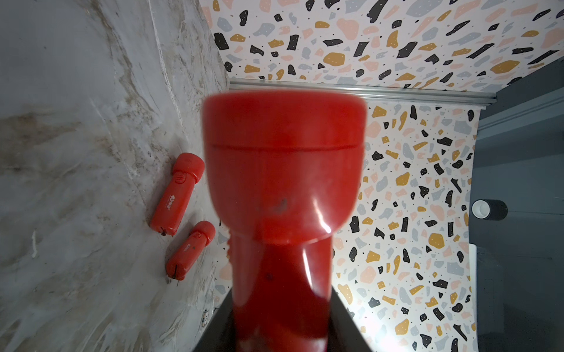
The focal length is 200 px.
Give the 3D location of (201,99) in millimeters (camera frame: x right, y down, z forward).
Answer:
(-165, -168, 420)

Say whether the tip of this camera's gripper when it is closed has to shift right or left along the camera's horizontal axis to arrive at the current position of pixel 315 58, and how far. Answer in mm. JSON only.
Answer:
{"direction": "right", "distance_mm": 106}

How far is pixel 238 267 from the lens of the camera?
0.205 feet

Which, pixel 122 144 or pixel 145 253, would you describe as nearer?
pixel 122 144

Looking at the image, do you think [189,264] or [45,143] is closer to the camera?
[45,143]

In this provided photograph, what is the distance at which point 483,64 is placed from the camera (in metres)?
0.58

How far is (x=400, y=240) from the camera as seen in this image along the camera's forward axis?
735mm

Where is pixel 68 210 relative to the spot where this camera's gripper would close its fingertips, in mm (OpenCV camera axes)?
(-174, -30, 67)

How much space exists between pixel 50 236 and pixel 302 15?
544 mm

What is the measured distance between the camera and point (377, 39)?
19.88 inches

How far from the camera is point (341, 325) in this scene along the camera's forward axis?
6.8cm

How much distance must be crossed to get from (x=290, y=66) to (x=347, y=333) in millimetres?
672

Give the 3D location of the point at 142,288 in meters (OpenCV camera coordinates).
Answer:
(-0.182, 0.131, 0.263)

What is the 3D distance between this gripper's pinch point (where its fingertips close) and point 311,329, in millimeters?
34

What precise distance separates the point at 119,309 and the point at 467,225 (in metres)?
1.06

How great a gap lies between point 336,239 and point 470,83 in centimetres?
67.4

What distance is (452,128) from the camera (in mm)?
753

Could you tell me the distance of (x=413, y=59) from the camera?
1.862 ft

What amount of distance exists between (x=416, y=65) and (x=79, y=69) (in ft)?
2.49

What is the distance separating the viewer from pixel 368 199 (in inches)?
28.78

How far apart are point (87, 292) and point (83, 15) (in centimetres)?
22.9

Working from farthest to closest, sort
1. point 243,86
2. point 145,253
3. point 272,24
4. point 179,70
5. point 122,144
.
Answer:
point 243,86
point 272,24
point 179,70
point 145,253
point 122,144

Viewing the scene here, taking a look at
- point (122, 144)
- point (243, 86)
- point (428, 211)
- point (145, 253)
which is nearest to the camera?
point (122, 144)

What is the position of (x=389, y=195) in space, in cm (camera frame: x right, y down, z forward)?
(41.3, 4.2, 73.8)

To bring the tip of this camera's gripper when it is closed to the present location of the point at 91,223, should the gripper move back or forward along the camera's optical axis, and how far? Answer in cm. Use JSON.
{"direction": "forward", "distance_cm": 8.9}

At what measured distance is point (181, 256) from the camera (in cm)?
32.5

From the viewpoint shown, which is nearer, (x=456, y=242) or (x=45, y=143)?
(x=45, y=143)
